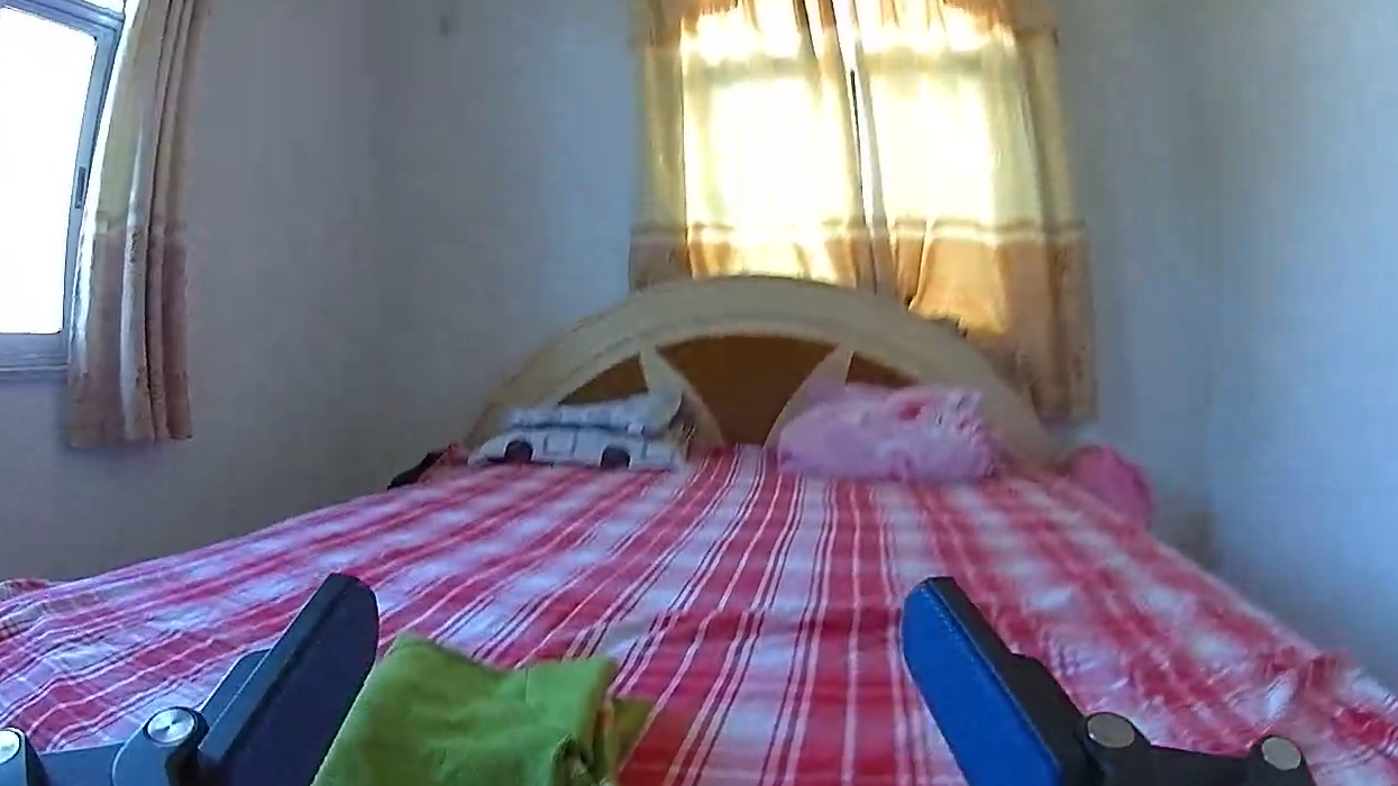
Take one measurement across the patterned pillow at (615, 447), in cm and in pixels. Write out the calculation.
True size ≈ 56.5 cm
Edges: (483, 443), (687, 450)
Size in the image = √((687 - 483)² + (450 - 443)²) = 204 px
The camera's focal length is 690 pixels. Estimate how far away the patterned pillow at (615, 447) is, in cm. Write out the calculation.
Distance from the camera = focal length · true size / size in the image = 690 · 56.5 / 204 = 191.1 cm
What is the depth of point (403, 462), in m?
2.478
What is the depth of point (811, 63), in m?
2.022
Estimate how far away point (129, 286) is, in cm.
137.7
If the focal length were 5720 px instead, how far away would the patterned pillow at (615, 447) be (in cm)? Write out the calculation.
Distance from the camera = focal length · true size / size in the image = 5720 · 56.5 / 204 = 1584.2 cm
